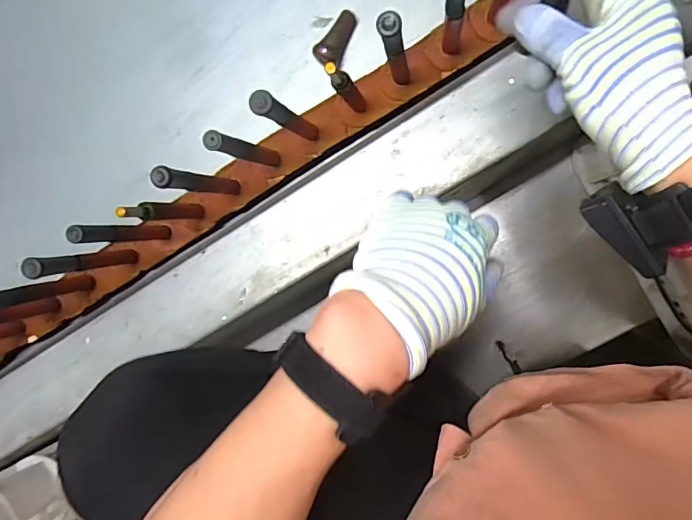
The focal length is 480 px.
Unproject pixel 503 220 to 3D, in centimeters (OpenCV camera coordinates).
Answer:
(22.8, -5.6, 67.4)

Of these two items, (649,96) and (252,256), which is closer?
(649,96)

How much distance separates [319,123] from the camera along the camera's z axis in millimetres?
506

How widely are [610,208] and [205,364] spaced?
32.0 cm

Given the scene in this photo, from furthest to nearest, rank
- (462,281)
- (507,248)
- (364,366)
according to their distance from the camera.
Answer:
(507,248)
(462,281)
(364,366)

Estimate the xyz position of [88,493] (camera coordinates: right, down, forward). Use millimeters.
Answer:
(-153, 141, 299)

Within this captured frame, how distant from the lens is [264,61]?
0.540m

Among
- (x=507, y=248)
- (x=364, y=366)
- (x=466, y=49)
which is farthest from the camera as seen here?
(x=507, y=248)

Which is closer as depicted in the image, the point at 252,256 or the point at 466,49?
the point at 466,49

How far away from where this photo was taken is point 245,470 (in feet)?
0.834

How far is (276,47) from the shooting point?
0.539 meters

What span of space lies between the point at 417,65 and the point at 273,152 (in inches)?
6.79

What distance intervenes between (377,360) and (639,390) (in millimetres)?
284

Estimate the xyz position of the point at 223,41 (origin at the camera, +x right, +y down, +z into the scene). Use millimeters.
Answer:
(-136, -248, 558)

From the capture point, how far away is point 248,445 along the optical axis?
260 mm

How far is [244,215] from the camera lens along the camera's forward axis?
21.78 inches

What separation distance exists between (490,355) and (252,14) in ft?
1.762

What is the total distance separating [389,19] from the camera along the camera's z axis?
1.157 feet

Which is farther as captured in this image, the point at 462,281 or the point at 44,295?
the point at 44,295

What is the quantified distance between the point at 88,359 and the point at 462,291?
0.503 metres

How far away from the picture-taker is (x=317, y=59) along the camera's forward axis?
51.7 cm

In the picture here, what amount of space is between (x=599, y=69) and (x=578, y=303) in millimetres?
466

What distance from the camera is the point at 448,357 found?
0.678 meters
